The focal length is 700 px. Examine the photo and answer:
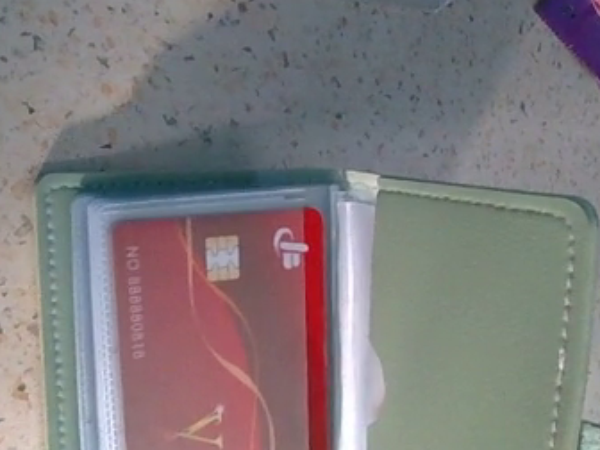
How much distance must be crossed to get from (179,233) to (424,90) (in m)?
0.125

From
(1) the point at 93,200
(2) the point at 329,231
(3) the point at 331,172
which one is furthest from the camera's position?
(3) the point at 331,172

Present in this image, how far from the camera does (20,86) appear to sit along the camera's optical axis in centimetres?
15.5

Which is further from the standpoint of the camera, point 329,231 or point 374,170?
point 374,170

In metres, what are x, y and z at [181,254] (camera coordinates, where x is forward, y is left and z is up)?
(0.167, 0.029, -0.007)

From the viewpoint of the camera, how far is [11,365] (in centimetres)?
15.8

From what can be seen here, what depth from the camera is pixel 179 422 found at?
169 millimetres

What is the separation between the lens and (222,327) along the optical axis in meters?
0.173

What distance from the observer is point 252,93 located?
0.663 ft

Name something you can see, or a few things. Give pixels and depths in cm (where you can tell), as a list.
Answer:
- card holder (475, 352)
- red credit card (218, 352): 17.2 cm

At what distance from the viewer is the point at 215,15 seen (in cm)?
19.1

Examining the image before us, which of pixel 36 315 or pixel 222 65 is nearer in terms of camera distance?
pixel 36 315

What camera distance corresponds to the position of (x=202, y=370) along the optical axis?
17.1 centimetres

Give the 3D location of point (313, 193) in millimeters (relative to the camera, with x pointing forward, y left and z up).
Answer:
(181, -3, 8)

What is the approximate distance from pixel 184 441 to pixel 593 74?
0.268m

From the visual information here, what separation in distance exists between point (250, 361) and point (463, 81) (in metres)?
0.149

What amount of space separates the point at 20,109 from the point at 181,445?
90mm

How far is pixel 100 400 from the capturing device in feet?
0.530
